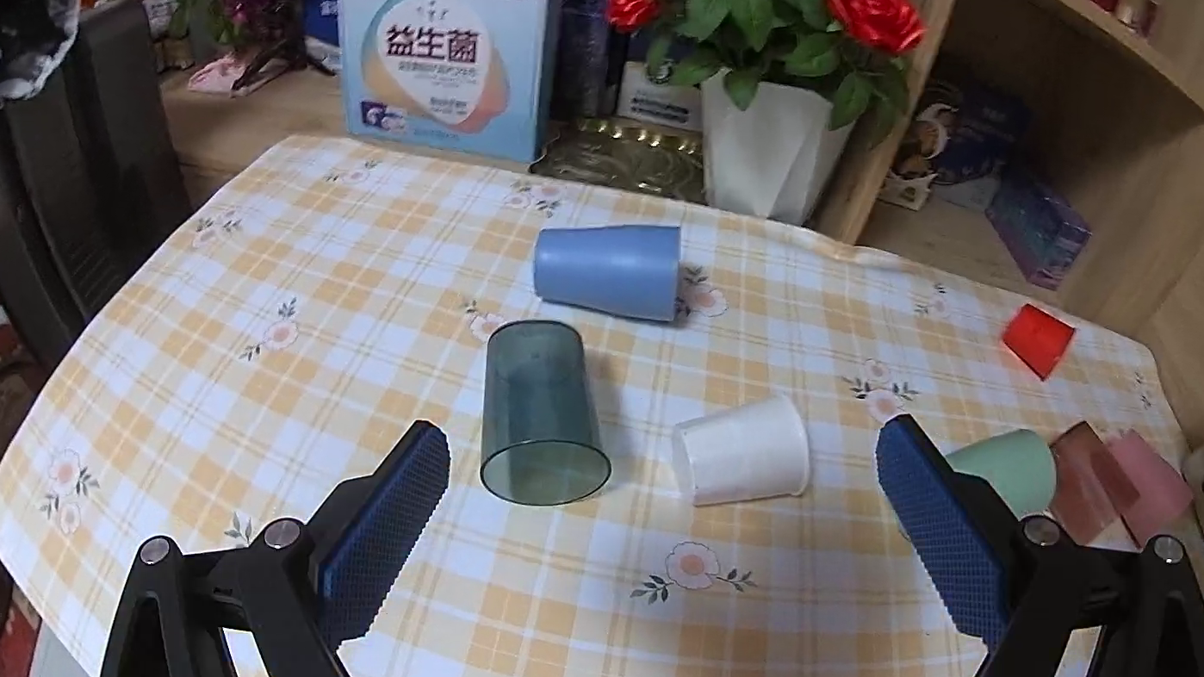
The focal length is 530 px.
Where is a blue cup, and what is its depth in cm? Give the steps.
Position in the image: (608, 270)
Opposite edges: (532, 268), (679, 275)
Size in the image = √((679 - 532)² + (275 - 268)²) = 147 px
True size ≈ 10.8 cm
Depth = focal length × true size / size in the image = 530 × 10.8 / 147 = 38.9 cm
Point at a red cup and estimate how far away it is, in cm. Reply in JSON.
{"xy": [1039, 339], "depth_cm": 44.2}
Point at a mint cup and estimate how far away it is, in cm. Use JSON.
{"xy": [1008, 468], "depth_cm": 27.7}
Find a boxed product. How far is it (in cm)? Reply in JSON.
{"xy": [453, 59], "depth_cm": 54.5}
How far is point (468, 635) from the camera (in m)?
0.21
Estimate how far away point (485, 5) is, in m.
0.50
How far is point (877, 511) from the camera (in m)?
0.31
